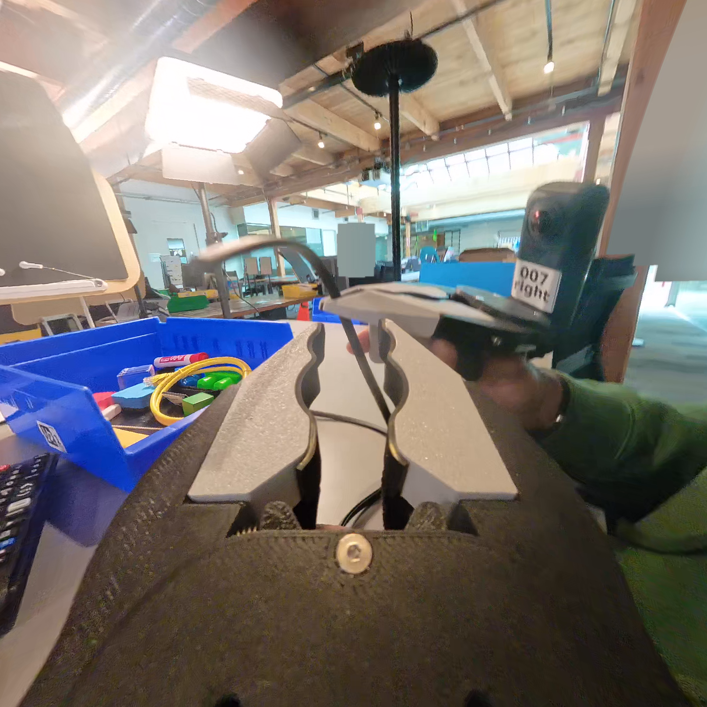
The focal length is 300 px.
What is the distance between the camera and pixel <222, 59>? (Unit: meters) That's 2.478 meters.
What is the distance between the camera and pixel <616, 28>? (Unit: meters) That's 3.066 meters.
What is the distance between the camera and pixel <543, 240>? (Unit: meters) That's 0.200 meters.
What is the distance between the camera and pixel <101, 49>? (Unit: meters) That's 2.375 meters.
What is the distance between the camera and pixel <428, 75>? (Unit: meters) That's 1.427 meters.
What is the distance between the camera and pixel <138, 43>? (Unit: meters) That's 2.206 meters.
